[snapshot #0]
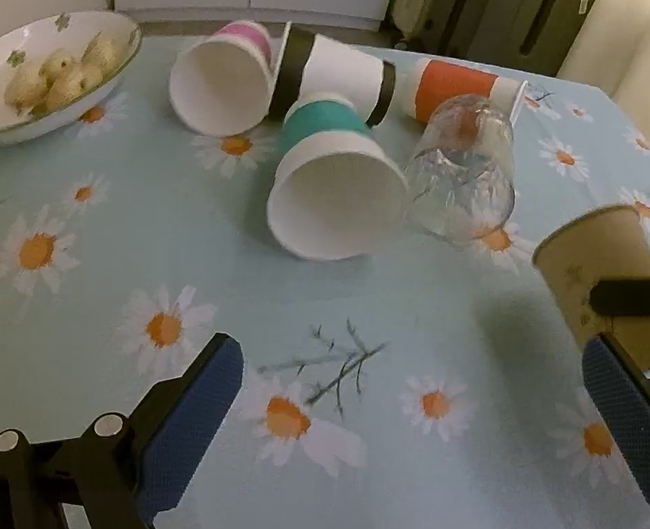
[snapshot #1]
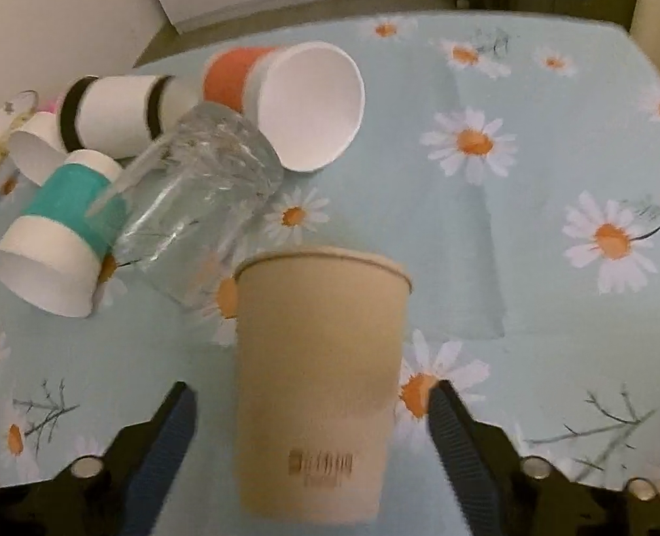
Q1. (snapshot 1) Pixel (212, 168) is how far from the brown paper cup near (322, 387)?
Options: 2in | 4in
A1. 4in

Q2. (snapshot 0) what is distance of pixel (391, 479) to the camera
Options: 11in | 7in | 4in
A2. 7in

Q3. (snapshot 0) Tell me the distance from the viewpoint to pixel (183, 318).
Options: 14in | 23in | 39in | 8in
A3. 8in

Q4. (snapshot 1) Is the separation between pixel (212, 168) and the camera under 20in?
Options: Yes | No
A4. Yes

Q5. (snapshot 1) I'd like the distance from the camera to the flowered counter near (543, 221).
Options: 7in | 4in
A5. 7in

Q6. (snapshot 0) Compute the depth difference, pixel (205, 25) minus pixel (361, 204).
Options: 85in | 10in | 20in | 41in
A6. 41in

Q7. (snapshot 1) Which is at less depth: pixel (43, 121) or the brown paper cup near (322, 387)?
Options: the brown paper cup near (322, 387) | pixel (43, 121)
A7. the brown paper cup near (322, 387)

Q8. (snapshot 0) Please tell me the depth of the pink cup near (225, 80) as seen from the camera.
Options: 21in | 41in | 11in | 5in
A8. 11in

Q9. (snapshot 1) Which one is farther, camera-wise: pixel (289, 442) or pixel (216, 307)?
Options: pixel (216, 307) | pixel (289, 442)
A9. pixel (216, 307)

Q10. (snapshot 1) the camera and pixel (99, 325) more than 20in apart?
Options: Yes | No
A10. No

